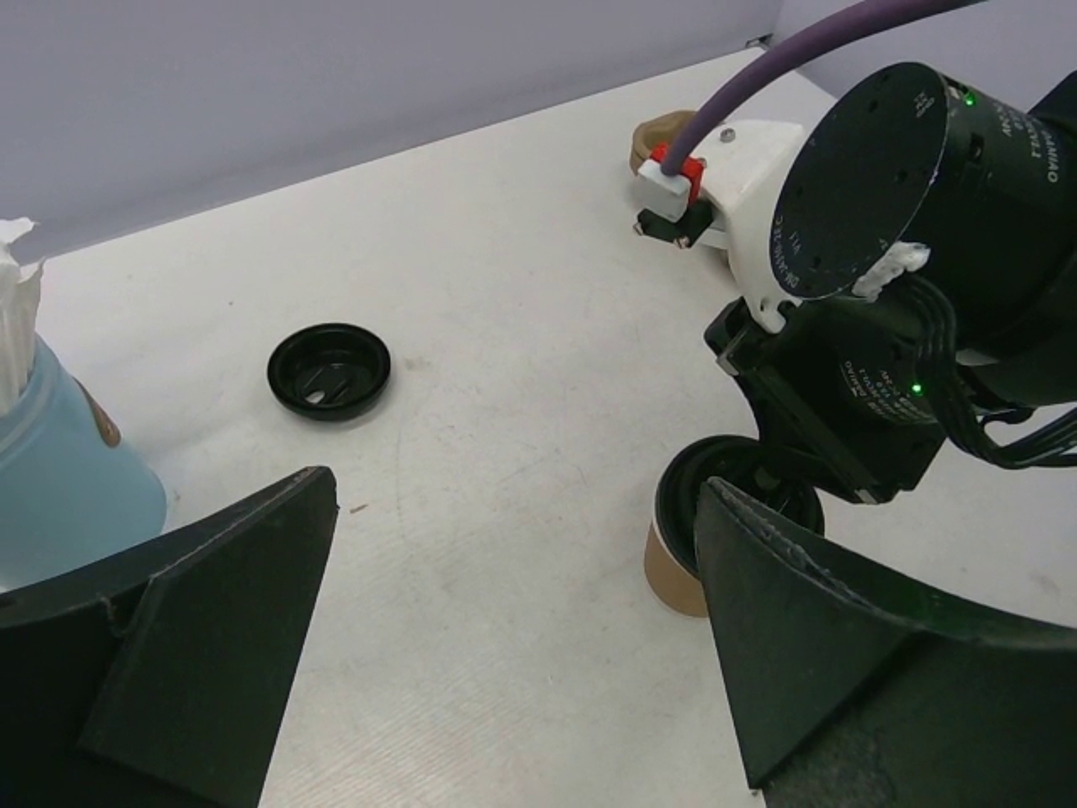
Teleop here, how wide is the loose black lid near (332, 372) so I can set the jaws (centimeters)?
I'd say 9.0 cm.
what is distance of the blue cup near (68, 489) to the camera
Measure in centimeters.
The blue cup near (68, 489) sits about 34.7 cm away.
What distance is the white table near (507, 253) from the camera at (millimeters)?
I'd estimate 603 mm.
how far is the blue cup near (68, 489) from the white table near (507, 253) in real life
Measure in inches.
It's about 15.2 in.
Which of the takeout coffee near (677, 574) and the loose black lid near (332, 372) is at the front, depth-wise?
It's the takeout coffee.
